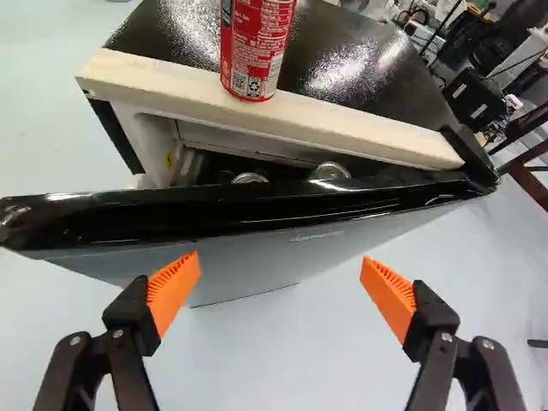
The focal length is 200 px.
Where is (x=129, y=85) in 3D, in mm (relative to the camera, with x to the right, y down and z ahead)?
(-138, -117, 184)

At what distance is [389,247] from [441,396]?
122.8cm

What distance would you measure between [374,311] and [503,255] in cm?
116.1

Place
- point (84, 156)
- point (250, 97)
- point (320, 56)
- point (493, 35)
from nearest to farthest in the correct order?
point (250, 97)
point (320, 56)
point (84, 156)
point (493, 35)

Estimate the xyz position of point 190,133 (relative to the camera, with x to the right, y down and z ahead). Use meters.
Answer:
(-0.146, -0.129, 0.328)

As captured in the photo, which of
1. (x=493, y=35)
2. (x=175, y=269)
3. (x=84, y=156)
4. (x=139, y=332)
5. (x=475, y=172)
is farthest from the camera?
(x=493, y=35)

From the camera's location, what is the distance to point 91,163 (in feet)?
3.21

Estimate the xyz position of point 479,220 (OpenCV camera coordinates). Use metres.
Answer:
(1.442, 0.051, 1.474)

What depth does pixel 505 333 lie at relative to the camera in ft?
3.62

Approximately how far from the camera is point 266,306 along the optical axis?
87.5 centimetres

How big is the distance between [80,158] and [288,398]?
139.5 centimetres

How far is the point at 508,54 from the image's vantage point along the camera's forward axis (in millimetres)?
1531

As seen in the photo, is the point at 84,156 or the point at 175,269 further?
the point at 84,156

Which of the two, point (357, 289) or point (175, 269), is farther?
point (357, 289)

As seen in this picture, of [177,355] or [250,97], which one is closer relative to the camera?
[250,97]

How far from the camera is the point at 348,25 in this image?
37.8 centimetres

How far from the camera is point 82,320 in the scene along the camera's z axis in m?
0.71

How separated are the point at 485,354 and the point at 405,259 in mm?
1239

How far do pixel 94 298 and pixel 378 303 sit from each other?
1.00 metres

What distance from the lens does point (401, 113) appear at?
28.1cm

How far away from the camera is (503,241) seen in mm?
1446

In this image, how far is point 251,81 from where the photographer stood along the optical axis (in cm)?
18.9

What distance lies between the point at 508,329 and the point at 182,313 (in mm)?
1730
